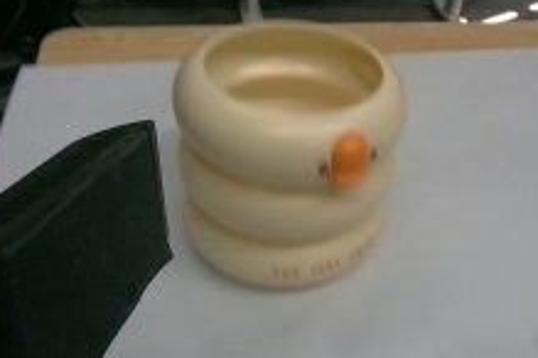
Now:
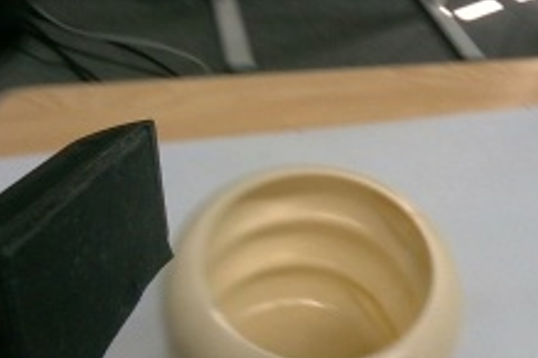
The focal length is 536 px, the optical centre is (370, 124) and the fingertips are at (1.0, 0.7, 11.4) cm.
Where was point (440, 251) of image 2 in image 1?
[390, 68]
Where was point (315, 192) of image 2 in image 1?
[294, 52]
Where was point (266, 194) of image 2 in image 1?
[255, 48]
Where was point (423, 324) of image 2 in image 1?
[371, 104]
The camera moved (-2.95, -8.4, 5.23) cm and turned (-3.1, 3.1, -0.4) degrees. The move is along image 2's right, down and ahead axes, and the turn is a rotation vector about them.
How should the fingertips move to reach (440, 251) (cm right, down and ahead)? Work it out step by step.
Same point in image 1: (390, 68)
Lens distortion: small
Without the rotation = (390, 68) rotated by (3.1, -3.1, 0.4) degrees = (362, 39)
Disparity in y = 39 - 251 = -212 px
Pixels from centre = 39 - 124 = -85 px
Depth = (focal length * move down - pixels from centre * move ahead) / disparity = (536 * (-8.4) - (-85) * 5.23) / (-212) = (-4502.4 - (-444.55)) / (-212) = -4057.85 / (-212) = 19.1 cm
Right of the camera = (x - centre x) * depth / focal length = (440 - 370) * 19.1 / 536 = 2.5 cm
Down from the camera = (y - centre y) * depth / focal length = (251 - 124) * 19.1 / 536 = 4.5 cm
From the fingertips = (right, down, depth) - fingertips = (2.5, 4.5, 19.1) - (1.0, 0.7, 11.4) = (1.5, 3.8, 7.7) cm
Between the fingers? no
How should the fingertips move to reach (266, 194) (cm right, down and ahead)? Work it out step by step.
Same point in image 1: (255, 48)
Lens distortion: small
Without the rotation = (255, 48) rotated by (3.1, -3.1, 0.4) degrees = (224, 16)
Disparity in y = 16 - 194 = -178 px
Pixels from centre = 16 - 124 = -108 px
Depth = (focal length * move down - pixels from centre * move ahead) / disparity = (536 * (-8.4) - (-108) * 5.23) / (-178) = (-4502.4 - (-564.84)) / (-178) = -3937.56 / (-178) = 22.1 cm
Right of the camera = (x - centre x) * depth / focal length = (266 - 370) * 22.1 / 536 = -4.3 cm
Down from the camera = (y - centre y) * depth / focal length = (194 - 124) * 22.1 / 536 = 2.9 cm
From the fingertips = (right, down, depth) - fingertips = (-4.3, 2.9, 22.1) - (1.0, 0.7, 11.4) = (-5.3, 2.2, 10.7) cm
Between the fingers? no
